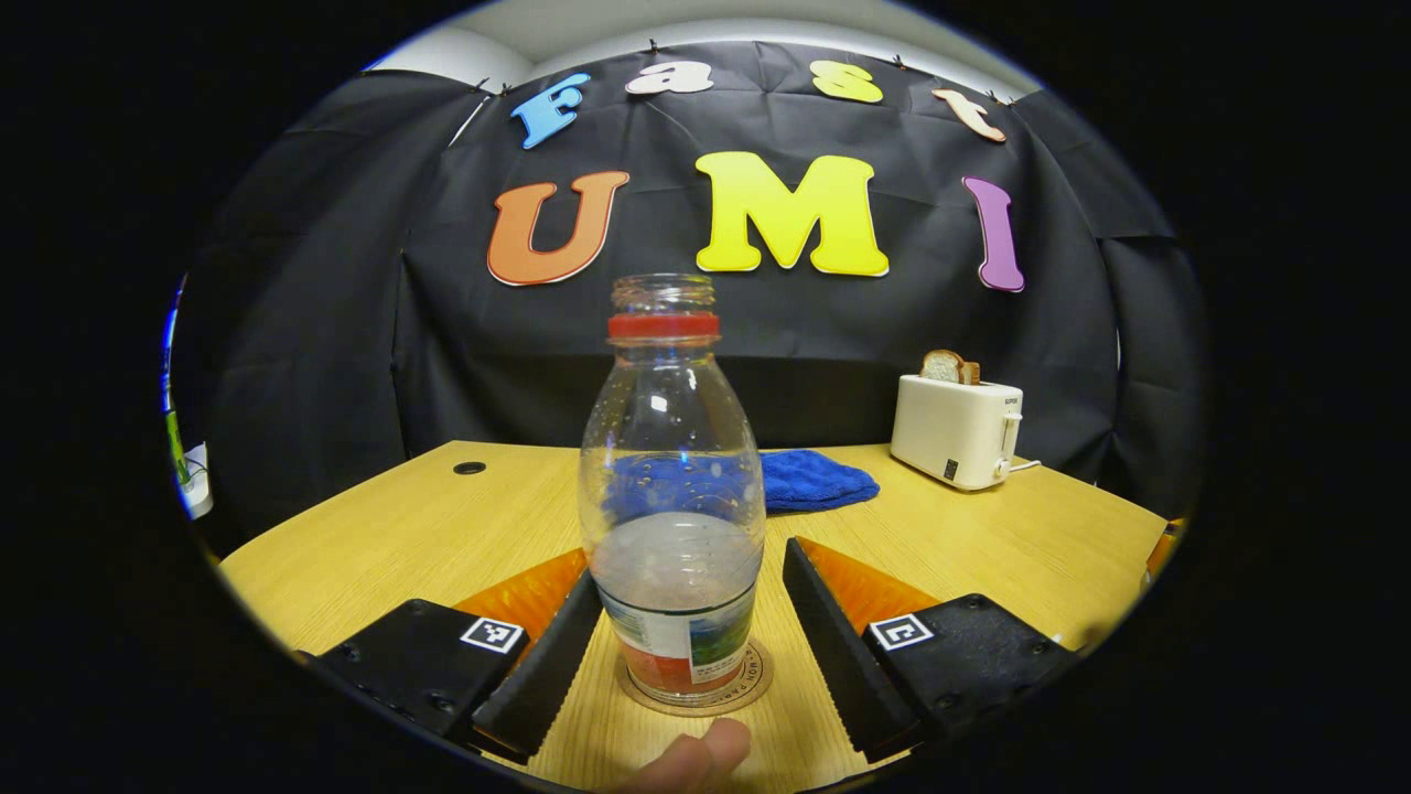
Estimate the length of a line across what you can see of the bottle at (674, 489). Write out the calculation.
Real size ~ 5.5 cm
Edge pixels: (579, 489), (762, 489)
Apparent size = 762 - 579 = 183 px
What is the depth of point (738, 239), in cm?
52.3
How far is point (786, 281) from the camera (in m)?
0.53
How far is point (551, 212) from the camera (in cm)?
52.3
